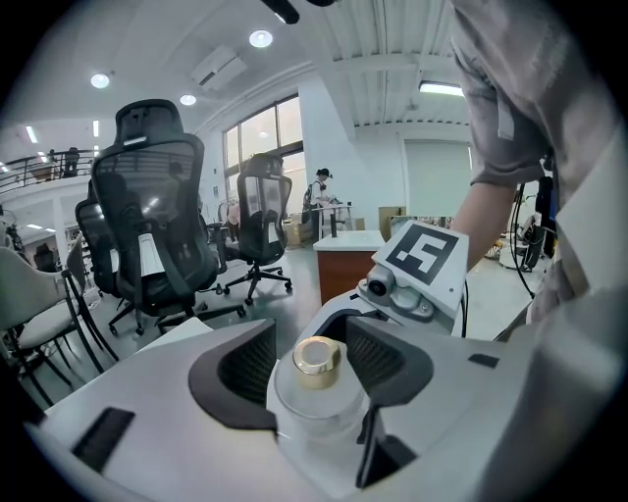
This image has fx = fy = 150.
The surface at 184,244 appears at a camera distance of 512 millimeters.
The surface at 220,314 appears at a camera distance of 824 millimeters.
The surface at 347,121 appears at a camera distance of 2200 millimeters.
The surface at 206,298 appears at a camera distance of 1183 millimeters.
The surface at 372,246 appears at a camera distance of 744 millimeters.
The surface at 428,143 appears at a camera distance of 2400 millimeters.
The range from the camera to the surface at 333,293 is 906 millimeters.
